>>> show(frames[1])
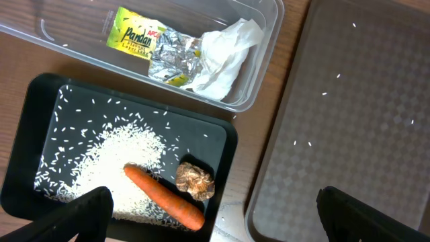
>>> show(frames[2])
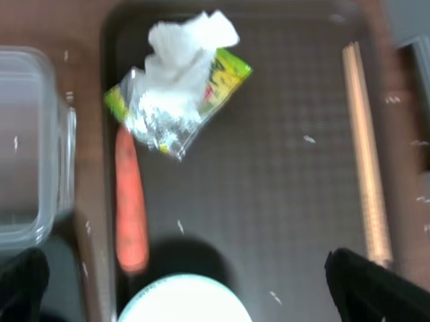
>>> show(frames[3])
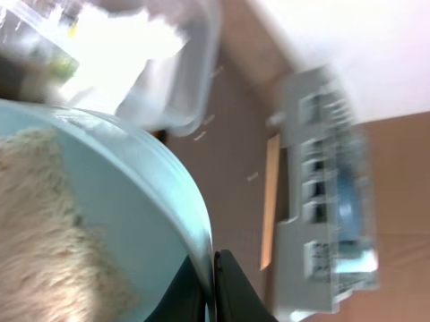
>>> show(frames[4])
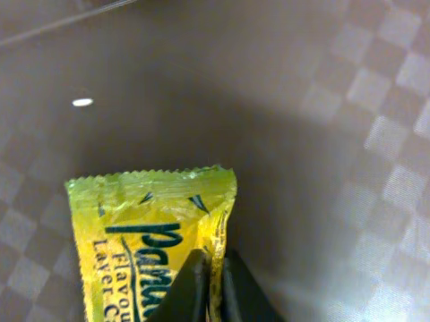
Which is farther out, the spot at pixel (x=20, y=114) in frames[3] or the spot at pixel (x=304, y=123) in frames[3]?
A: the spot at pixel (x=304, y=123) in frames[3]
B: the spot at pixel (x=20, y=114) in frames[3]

A: the spot at pixel (x=304, y=123) in frames[3]

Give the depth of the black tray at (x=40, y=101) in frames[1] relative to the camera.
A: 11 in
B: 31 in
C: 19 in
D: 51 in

A: 11 in

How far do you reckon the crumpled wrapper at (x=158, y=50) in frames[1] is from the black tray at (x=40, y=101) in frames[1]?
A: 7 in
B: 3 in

A: 7 in

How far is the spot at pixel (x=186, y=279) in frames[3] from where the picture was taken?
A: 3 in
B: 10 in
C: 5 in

A: 3 in

